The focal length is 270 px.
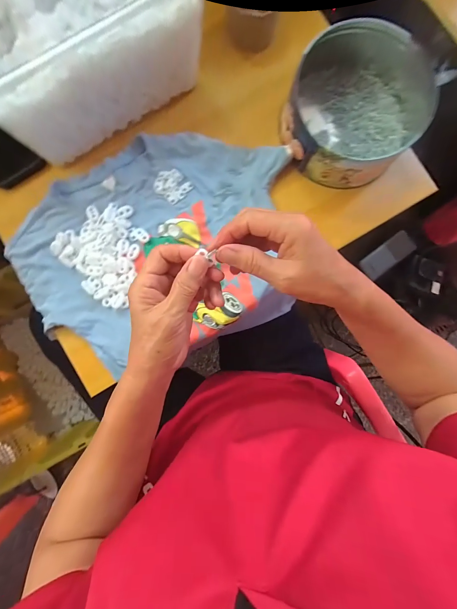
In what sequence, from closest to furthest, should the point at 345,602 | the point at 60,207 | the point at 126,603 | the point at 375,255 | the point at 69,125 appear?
the point at 345,602 → the point at 126,603 → the point at 69,125 → the point at 60,207 → the point at 375,255

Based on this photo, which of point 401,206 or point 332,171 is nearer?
point 332,171

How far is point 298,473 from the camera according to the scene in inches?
7.82

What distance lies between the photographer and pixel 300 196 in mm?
412

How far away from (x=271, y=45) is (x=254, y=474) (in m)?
0.564

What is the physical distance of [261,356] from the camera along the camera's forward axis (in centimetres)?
50.2

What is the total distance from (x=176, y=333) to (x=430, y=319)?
614mm

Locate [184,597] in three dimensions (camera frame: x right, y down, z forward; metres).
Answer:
(-0.024, 0.162, 0.147)

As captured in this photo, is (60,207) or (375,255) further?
(375,255)

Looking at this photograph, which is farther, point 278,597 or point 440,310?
point 440,310

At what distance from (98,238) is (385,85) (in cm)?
48.6

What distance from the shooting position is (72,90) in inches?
11.88

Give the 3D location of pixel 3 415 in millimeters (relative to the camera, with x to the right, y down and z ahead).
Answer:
(-614, 302, 727)

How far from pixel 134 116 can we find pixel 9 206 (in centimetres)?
22.1

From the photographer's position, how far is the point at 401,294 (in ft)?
1.883

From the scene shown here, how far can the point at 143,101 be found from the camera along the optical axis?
1.212 feet

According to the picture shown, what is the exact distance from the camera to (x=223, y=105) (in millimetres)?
405

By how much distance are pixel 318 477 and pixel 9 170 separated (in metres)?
0.515

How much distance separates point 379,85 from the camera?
0.405m

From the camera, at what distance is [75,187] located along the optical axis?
0.380 m

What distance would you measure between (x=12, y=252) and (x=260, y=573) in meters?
0.442

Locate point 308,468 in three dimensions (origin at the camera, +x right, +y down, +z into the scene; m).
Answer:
(0.060, 0.123, 0.201)

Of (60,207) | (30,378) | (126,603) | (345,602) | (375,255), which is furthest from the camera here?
(30,378)
